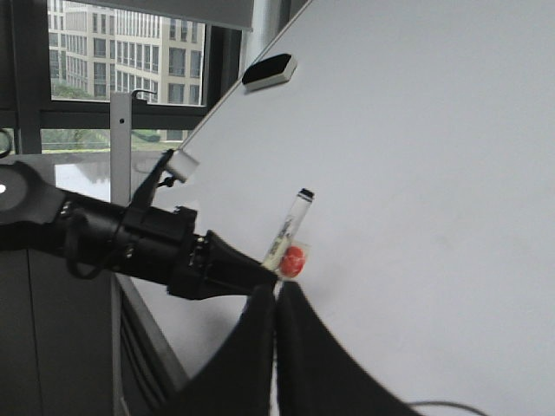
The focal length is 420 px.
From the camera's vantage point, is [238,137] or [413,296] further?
[238,137]

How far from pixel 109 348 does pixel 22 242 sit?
791 mm

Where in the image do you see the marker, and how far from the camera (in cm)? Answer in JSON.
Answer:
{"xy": [291, 230], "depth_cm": 38.3}

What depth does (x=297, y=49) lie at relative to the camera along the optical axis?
0.852m

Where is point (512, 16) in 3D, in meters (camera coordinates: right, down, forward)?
(0.277, -0.220, 0.514)

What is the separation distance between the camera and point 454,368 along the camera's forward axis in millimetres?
347

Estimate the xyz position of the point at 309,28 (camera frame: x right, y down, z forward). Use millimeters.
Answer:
(59, -355, 886)

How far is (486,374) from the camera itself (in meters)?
0.332

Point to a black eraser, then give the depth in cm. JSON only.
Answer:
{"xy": [270, 69], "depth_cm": 84.1}

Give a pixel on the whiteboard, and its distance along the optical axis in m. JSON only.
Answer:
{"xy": [416, 173], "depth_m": 0.479}

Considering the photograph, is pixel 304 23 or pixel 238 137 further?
pixel 304 23

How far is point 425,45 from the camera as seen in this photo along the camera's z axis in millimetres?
596

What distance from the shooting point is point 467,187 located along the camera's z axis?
43.2cm

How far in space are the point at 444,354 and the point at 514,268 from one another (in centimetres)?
9.5

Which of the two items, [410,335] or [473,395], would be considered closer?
[473,395]

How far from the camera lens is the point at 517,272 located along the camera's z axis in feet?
1.184

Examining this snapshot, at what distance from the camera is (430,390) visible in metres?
0.349

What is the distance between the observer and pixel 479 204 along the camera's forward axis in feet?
1.361

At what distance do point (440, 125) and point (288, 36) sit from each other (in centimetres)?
53.5

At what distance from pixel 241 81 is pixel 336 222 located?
1.693 ft
